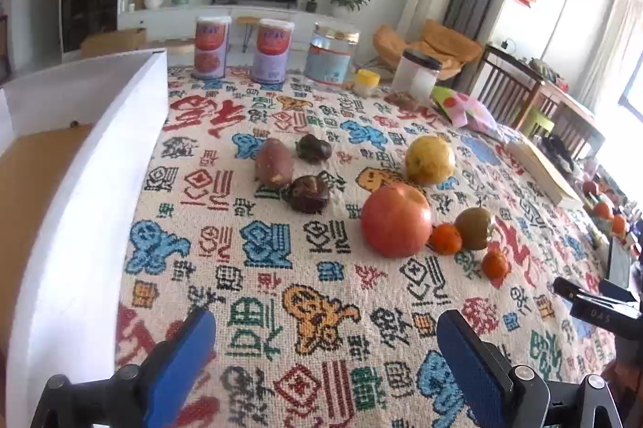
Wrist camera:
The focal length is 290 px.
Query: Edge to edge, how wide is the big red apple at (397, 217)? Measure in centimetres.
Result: Best guess: 6.2 cm.
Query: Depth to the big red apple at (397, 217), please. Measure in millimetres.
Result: The camera is 235 mm from the big red apple at (397, 217).
